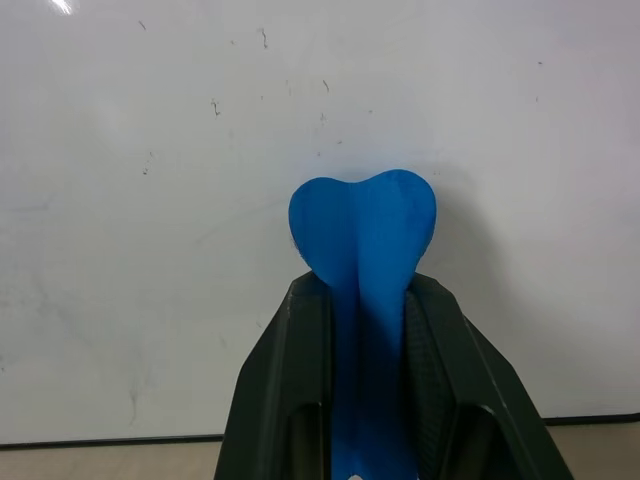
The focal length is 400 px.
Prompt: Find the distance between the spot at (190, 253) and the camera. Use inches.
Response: About 4.8 inches from the camera.

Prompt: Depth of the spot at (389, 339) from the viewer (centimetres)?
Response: The camera is 8.0 centimetres from the spot at (389, 339).

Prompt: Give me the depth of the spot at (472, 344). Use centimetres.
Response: The spot at (472, 344) sits about 6.7 centimetres away.

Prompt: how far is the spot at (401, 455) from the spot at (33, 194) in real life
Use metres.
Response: Just about 0.120 metres.

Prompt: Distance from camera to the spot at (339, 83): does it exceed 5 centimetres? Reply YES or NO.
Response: YES

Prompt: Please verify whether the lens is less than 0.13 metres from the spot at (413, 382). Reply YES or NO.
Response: YES

